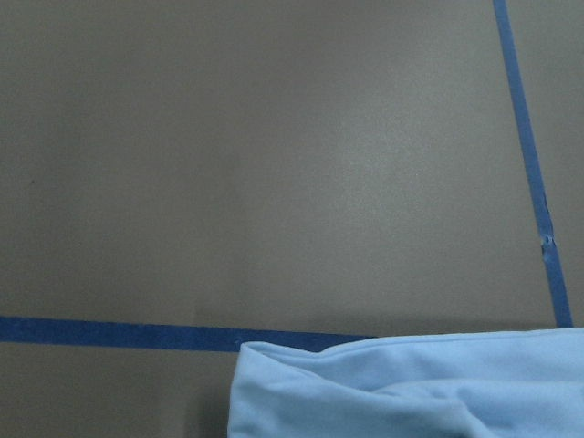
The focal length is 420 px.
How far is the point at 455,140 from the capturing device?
24.6 cm

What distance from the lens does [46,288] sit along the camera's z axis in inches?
7.02

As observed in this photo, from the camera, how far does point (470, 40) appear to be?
27.7cm

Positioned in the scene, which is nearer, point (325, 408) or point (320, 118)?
point (325, 408)

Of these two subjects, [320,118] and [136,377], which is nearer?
[136,377]

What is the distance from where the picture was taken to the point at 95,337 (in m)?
0.175

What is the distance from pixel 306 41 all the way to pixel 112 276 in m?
0.170

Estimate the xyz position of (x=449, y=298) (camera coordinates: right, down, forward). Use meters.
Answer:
(0.078, 0.038, 0.210)

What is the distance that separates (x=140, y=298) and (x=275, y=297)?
59mm

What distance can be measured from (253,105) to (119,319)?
127 millimetres

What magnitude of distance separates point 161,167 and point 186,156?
1.3cm

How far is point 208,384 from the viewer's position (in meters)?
0.176

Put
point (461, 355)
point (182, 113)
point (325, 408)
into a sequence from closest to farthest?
point (325, 408), point (461, 355), point (182, 113)

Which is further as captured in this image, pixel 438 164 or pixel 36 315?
pixel 438 164

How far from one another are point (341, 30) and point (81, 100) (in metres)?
0.154

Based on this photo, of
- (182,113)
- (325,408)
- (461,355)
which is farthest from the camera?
(182,113)

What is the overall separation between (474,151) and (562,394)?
132 mm

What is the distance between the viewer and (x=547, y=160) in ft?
0.831

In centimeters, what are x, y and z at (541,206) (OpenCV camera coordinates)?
(14.2, -0.8, 24.1)

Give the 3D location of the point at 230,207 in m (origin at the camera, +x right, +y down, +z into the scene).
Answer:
(-0.030, -0.007, 0.206)

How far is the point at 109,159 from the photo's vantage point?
204mm

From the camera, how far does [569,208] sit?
9.60 inches

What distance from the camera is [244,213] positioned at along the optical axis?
206mm
